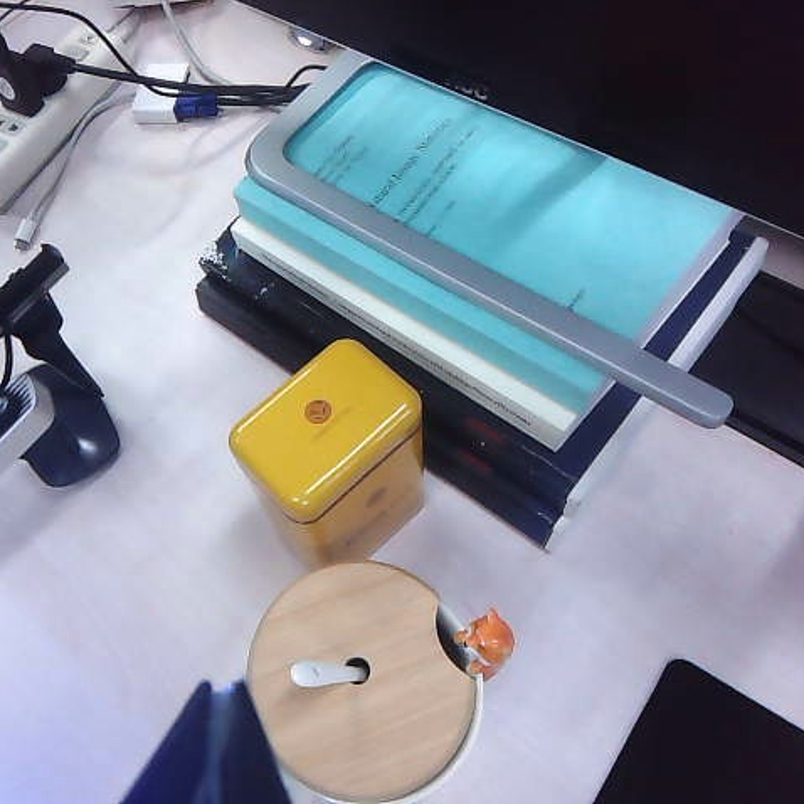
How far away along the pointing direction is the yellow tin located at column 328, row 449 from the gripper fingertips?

22.5 centimetres

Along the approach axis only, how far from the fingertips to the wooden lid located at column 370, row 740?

14.8 centimetres

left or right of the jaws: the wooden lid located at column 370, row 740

Right

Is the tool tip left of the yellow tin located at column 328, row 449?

Yes

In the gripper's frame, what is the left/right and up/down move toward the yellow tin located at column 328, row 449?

2.1 centimetres right, then 12.2 centimetres down

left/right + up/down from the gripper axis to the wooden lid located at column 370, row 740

4.0 centimetres right, then 22.3 centimetres down

